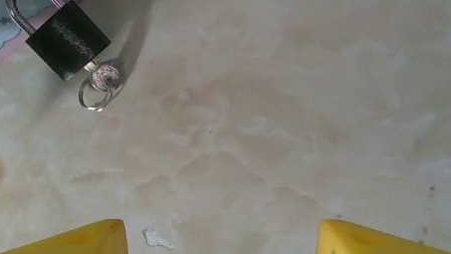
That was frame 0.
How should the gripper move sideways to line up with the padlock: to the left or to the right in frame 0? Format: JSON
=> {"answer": "left"}
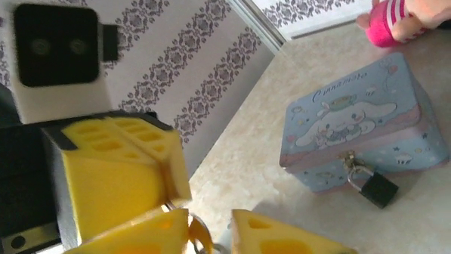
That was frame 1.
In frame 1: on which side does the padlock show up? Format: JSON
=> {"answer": "right"}
